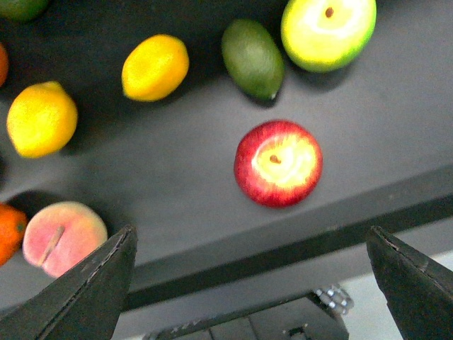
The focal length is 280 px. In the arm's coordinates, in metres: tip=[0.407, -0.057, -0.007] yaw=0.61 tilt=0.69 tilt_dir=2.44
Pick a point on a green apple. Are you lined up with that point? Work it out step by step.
Green apple: pixel (328, 32)
Spot straight below the gripper: (274, 221)
Error right in the image ≈ 0.054 m
Error up in the image ≈ 0.171 m
Image right, in the arm's axes = (cos(yaw), sin(yaw)) = (cos(0.61), sin(0.61)) = (0.820, 0.573)
Image up, in the arm's axes = (-sin(yaw), cos(yaw)) = (-0.573, 0.820)
Move = error right × image right + error up × image up = 0.054 × (0.820, 0.573) + 0.171 × (-0.573, 0.820) = (-0.054, 0.171) m
Goal = tip + move = (0.407, -0.057) + (-0.054, 0.171) = (0.353, 0.114) m
Length of the move = √((-0.054)² + 0.171²) = 0.179 m
Lined up (within 0.02 m)? 0.179 ≥ 0.02, so no
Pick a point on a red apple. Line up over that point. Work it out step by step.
Red apple: pixel (278, 163)
Spot straight below the gripper: (274, 221)
Error right in the image ≈ 0.008 m
Error up in the image ≈ 0.053 m
Image right, in the arm's axes = (cos(yaw), sin(yaw)) = (cos(0.61), sin(0.61)) = (0.820, 0.573)
Image up, in the arm's axes = (-sin(yaw), cos(yaw)) = (-0.573, 0.820)
Move = error right × image right + error up × image up = 0.008 × (0.820, 0.573) + 0.053 × (-0.573, 0.820) = (-0.024, 0.048) m
Goal = tip + move = (0.407, -0.057) + (-0.024, 0.048) = (0.383, -0.009) m
Length of the move = √((-0.024)² + 0.048²) = 0.054 m
Lined up already (within 0.02 m)? 0.054 ≥ 0.02, so no
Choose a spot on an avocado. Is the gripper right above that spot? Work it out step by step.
Avocado: pixel (253, 58)
Spot straight below the gripper: (274, 221)
Error right in the image ≈ -0.016 m
Error up in the image ≈ 0.157 m
Image right, in the arm's axes = (cos(yaw), sin(yaw)) = (cos(0.61), sin(0.61)) = (0.820, 0.573)
Image up, in the arm's axes = (-sin(yaw), cos(yaw)) = (-0.573, 0.820)
Move = error right × image right + error up × image up = -0.016 × (0.820, 0.573) + 0.157 × (-0.573, 0.820) = (-0.103, 0.120) m
Goal = tip + move = (0.407, -0.057) + (-0.103, 0.120) = (0.304, 0.063) m
Length of the move = √((-0.103)² + 0.120²) = 0.158 m
Lined up (within 0.02 m)? 0.158 ≥ 0.02, so no
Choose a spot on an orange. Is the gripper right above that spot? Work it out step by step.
Orange: pixel (8, 227)
Spot straight below the gripper: (274, 221)
Error right in the image ≈ -0.311 m
Error up in the image ≈ -0.012 m
Image right, in the arm's axes = (cos(yaw), sin(yaw)) = (cos(0.61), sin(0.61)) = (0.820, 0.573)
Image up, in the arm's axes = (-sin(yaw), cos(yaw)) = (-0.573, 0.820)
Move = error right × image right + error up × image up = -0.311 × (0.820, 0.573) + (-0.012) × (-0.573, 0.820) = (-0.248, -0.188) m
Goal = tip + move = (0.407, -0.057) + (-0.248, -0.188) = (0.159, -0.245) m
Length of the move = √((-0.248)² + (-0.188)²) = 0.311 m
Lined up (within 0.02 m)? 0.311 ≥ 0.02, so no
